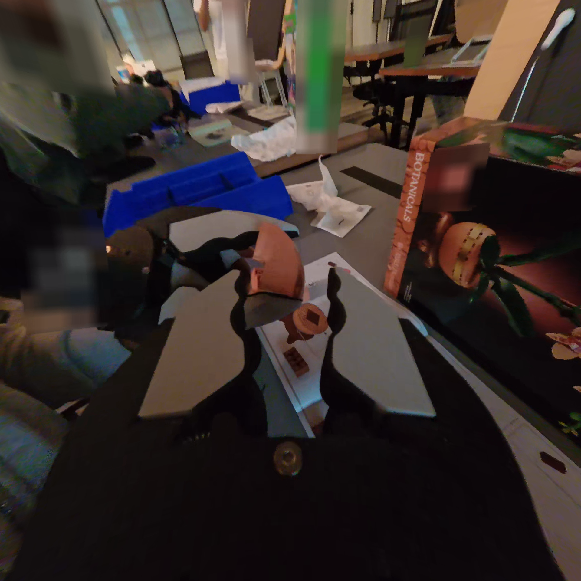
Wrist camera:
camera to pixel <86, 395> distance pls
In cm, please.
~25.7 centimetres.

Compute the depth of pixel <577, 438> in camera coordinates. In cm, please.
~19.7 centimetres.

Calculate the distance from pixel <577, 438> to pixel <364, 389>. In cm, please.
~26.6 centimetres.

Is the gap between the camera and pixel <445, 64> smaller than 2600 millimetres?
Yes.

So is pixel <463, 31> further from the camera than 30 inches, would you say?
Yes.

